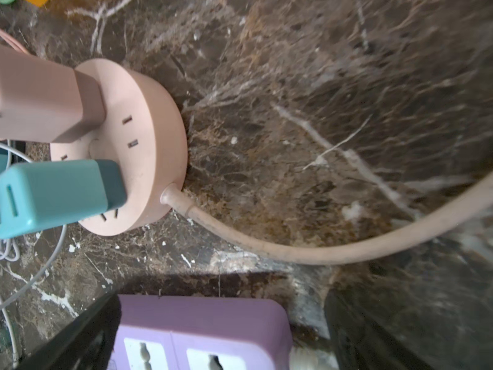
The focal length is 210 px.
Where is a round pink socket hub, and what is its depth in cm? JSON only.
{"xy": [152, 153], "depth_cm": 10.8}
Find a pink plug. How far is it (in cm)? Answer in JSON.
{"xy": [19, 93], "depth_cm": 8.5}
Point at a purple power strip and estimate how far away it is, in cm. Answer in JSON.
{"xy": [202, 333], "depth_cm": 10.7}
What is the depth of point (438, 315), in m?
0.086
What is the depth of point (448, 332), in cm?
8.6
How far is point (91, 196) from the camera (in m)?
0.100
